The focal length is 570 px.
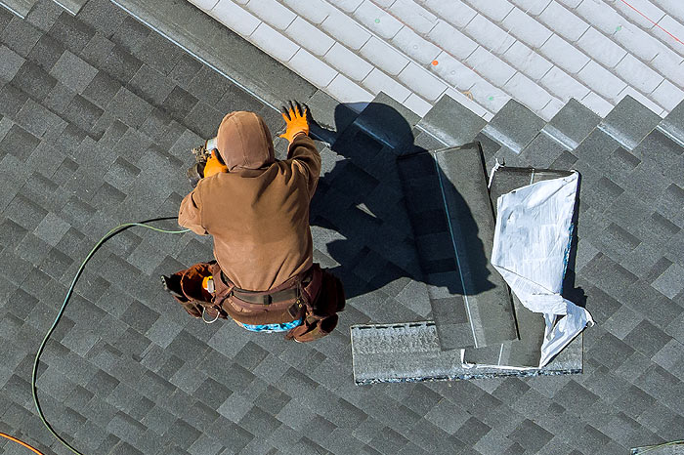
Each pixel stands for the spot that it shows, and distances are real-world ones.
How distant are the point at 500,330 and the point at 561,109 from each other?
1.68 meters

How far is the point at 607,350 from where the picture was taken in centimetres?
432

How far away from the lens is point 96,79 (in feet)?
13.7

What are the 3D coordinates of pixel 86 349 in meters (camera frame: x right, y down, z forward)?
(-1.95, 0.93, 4.37)

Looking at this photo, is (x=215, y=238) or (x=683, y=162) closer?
(x=215, y=238)

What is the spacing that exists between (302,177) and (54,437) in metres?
3.05

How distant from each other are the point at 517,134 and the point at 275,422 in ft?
9.36

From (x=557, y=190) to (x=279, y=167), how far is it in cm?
214

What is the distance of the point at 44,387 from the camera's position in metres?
4.40

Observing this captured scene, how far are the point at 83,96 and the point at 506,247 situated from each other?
3.27m

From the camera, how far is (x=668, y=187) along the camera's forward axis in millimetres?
4168

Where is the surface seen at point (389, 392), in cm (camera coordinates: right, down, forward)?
(36, 127, 438)

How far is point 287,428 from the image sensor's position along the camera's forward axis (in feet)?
14.6

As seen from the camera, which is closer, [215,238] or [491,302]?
[215,238]

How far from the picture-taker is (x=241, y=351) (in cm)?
437

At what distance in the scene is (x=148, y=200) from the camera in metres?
4.24

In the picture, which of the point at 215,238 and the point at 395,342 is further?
the point at 395,342

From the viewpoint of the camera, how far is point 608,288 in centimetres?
427

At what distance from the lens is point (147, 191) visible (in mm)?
4234

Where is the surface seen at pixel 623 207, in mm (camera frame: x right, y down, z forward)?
(2065, -147, 4188)

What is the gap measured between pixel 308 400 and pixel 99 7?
333cm
